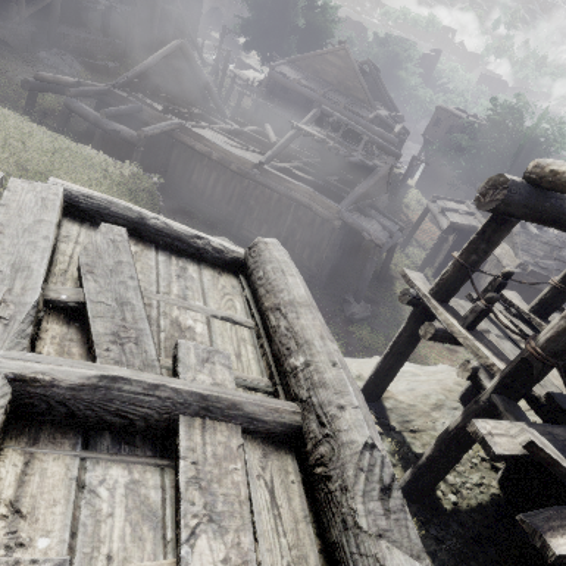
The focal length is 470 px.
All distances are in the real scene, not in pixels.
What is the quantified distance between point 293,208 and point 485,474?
621 inches

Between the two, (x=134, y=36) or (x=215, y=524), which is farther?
(x=134, y=36)

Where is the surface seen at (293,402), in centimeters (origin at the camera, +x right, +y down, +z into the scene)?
(8, 86, 334)

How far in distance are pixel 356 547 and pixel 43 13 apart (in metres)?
40.9

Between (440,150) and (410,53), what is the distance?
4727 centimetres

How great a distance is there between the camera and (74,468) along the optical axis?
2354mm

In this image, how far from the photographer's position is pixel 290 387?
3.43 meters

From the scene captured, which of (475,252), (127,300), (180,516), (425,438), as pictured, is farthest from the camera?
(425,438)

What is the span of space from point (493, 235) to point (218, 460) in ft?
19.7

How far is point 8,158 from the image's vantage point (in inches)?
545

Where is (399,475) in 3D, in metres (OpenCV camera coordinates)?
(1.95, 3.22, 7.55)

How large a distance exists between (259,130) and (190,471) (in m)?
30.8

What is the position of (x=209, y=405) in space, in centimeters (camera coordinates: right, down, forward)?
(-44, 75, 287)

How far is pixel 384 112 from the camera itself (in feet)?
136

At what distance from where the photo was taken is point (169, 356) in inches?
133

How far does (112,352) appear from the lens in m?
3.01

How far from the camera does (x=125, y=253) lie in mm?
3694

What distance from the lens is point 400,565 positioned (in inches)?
89.1

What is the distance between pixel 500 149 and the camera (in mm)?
37456

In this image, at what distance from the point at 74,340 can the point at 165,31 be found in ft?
168

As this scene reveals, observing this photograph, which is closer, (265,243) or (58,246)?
(58,246)

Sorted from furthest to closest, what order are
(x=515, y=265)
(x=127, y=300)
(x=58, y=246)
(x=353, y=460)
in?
(x=515, y=265), (x=58, y=246), (x=127, y=300), (x=353, y=460)

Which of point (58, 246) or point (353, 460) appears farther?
point (58, 246)
